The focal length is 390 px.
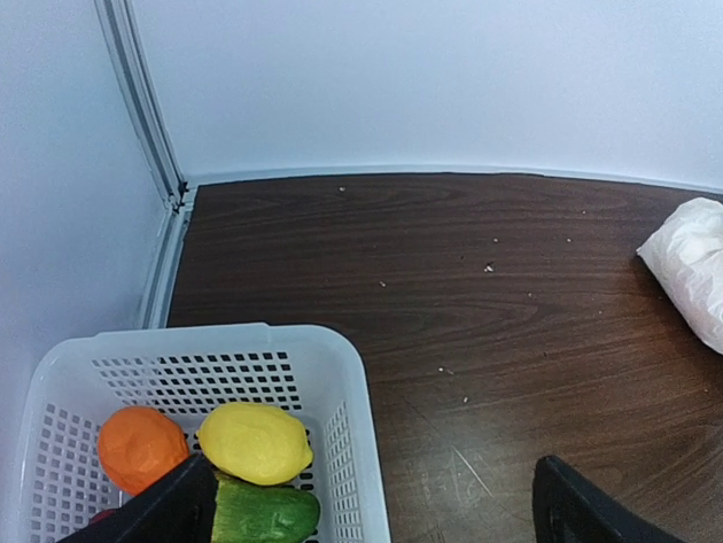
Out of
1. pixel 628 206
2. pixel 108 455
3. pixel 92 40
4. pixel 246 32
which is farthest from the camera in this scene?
pixel 628 206

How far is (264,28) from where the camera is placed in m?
0.372

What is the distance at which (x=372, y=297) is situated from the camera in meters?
0.398

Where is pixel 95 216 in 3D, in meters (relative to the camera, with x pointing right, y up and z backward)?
(-0.281, 0.060, -0.340)

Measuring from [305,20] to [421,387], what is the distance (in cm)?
40.8

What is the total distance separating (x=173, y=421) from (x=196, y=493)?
23.8 centimetres

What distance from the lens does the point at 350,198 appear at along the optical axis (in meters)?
0.489

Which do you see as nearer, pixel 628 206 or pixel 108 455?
pixel 108 455

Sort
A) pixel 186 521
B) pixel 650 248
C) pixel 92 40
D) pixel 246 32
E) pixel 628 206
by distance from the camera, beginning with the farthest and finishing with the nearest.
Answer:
1. pixel 628 206
2. pixel 650 248
3. pixel 246 32
4. pixel 92 40
5. pixel 186 521

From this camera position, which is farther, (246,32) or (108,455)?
(246,32)

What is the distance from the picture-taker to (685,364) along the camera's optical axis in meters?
0.350

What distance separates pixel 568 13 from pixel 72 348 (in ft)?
2.076

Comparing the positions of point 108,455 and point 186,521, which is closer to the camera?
point 186,521

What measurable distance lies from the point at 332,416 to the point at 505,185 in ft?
1.343

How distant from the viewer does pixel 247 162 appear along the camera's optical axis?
51.9 cm

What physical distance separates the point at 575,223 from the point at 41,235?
0.619 metres

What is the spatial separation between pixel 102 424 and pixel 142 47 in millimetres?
411

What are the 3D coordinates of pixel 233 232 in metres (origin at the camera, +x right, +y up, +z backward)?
(-0.154, 0.047, -0.447)

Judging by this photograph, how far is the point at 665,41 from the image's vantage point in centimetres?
37.8

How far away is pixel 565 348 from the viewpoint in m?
0.366

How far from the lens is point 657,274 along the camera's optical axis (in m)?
0.414

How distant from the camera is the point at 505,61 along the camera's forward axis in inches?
16.69

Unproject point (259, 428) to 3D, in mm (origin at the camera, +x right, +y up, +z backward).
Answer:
(-72, -110, -250)
